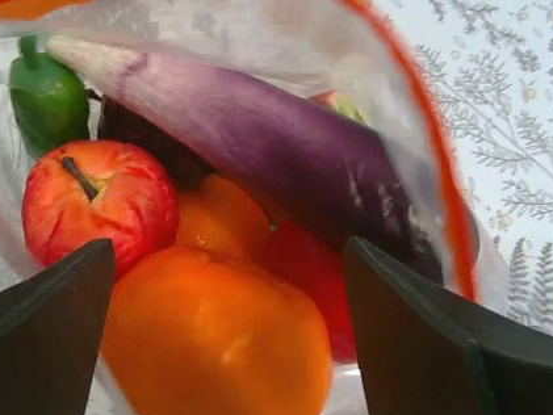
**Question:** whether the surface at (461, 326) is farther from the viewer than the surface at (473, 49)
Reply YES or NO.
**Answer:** NO

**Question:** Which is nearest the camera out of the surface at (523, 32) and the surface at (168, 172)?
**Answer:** surface at (168, 172)

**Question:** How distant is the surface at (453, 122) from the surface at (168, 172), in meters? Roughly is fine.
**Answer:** 0.25

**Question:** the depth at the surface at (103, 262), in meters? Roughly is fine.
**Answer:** 0.14

